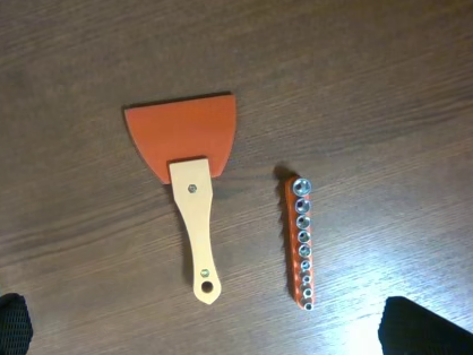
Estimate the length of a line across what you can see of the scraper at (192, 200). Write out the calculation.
Actual size ≈ 18.1 cm
Edges: (179, 101), (207, 303)
Size in pixels = √((207 − 179)² + (303 − 101)²) = 204 px
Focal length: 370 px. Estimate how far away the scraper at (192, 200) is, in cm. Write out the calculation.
Distance from the camera = focal length × actual size / size in pixels = 370 × 18.1 / 204 = 32.8 cm
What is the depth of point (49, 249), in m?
0.337
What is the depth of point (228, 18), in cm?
32.8
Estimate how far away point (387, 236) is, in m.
0.343
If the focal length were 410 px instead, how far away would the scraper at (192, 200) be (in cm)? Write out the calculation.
Distance from the camera = focal length × actual size / size in pixels = 410 × 18.1 / 204 = 36.4 cm
